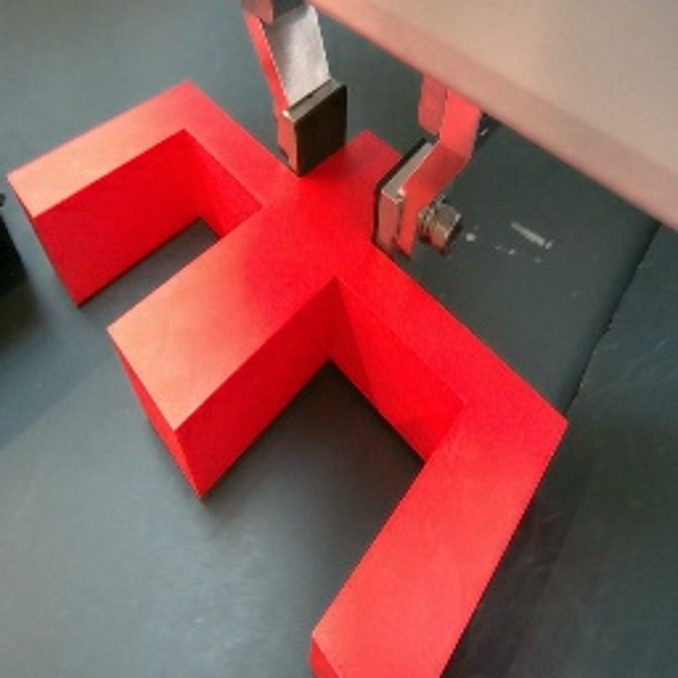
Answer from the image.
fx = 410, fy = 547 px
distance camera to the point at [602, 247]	17.8 centimeters.
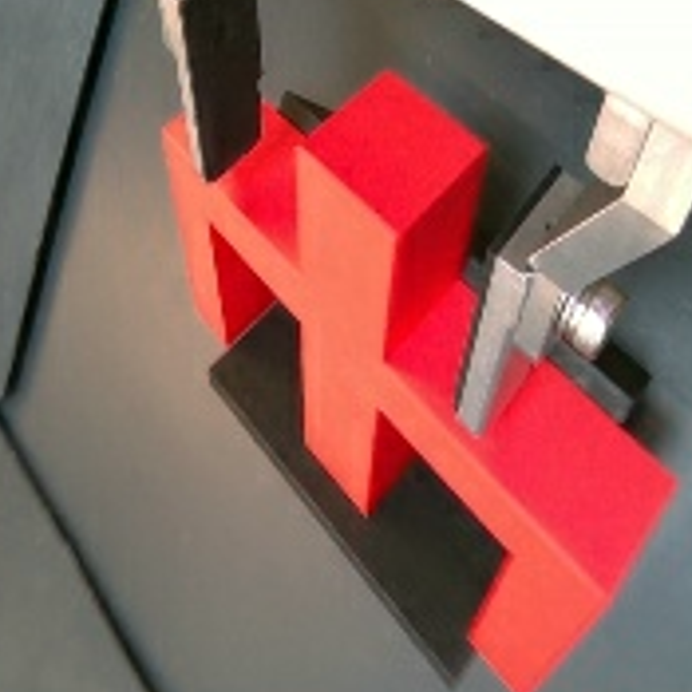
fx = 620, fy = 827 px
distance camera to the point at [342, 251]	14.4 centimeters.
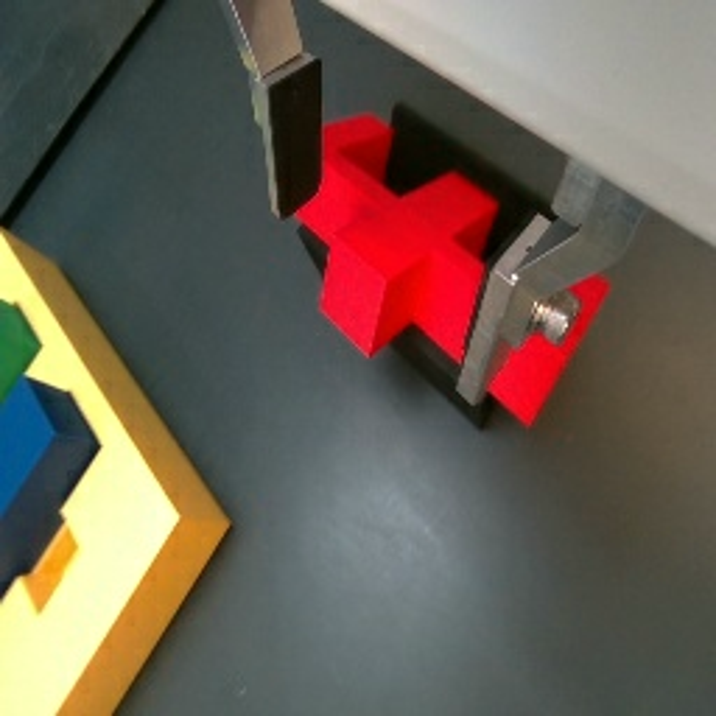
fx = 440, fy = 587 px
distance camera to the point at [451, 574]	22.5 centimeters.
